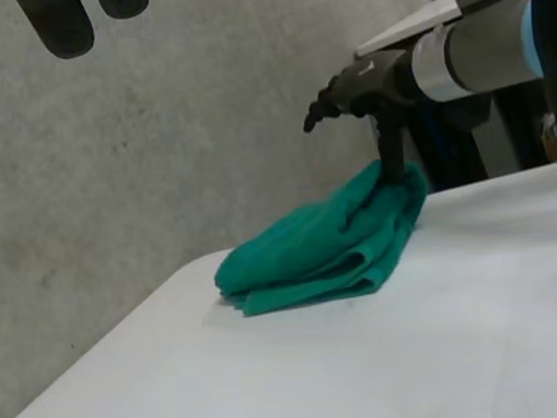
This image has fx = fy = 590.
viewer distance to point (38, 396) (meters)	0.703
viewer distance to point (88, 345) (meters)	0.773
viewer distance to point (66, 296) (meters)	0.764
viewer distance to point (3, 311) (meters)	0.692
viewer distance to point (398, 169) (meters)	0.620
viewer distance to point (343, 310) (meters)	0.543
